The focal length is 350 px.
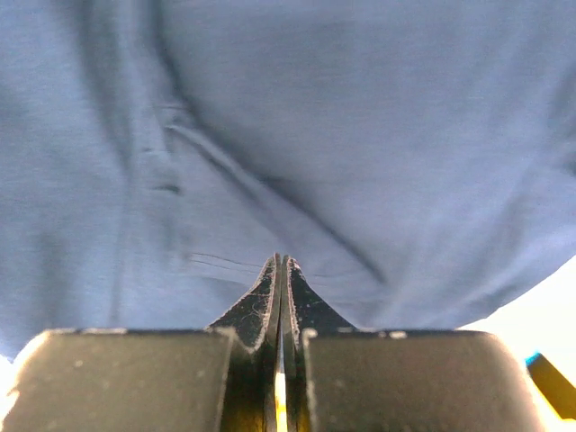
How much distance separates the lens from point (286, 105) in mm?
153

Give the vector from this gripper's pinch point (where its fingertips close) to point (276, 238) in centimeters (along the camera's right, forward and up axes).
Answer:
(-0.4, 5.1, 0.8)

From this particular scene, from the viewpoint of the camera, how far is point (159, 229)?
17.6 centimetres

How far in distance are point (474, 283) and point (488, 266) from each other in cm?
1.9

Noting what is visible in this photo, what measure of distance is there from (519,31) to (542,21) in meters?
0.011

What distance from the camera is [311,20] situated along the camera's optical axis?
0.134 m

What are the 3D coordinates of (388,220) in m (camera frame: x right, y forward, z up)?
(0.062, 0.215, -0.002)

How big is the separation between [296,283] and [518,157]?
0.589ft

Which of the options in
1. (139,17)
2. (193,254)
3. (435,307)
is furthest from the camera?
(435,307)

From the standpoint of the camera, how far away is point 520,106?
7.36 inches

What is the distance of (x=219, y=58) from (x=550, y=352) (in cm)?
41.9

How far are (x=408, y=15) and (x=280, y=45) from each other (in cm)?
5.5

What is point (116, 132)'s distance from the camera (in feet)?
0.456

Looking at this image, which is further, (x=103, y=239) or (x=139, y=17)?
(x=103, y=239)

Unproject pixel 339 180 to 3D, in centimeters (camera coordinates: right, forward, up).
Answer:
(2.8, 18.7, 1.9)

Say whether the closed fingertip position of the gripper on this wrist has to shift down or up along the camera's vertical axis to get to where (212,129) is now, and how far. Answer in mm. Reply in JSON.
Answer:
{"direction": "up", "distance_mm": 58}

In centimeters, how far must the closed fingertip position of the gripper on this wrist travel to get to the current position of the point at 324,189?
5.7

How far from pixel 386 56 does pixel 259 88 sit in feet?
0.187

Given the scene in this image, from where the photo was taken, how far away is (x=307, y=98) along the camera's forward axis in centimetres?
15.3

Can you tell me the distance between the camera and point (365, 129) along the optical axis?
171mm

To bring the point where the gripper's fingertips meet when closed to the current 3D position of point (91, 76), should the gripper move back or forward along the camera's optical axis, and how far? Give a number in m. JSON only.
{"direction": "back", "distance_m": 0.025}

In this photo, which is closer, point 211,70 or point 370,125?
point 211,70

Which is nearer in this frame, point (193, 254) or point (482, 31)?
point (482, 31)

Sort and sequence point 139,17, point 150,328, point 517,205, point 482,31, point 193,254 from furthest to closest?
point 517,205 → point 150,328 → point 193,254 → point 482,31 → point 139,17

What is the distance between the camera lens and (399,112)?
170 mm

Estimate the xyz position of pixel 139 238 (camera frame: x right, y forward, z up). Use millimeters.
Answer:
(-73, 176, -11)

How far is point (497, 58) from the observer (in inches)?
6.50
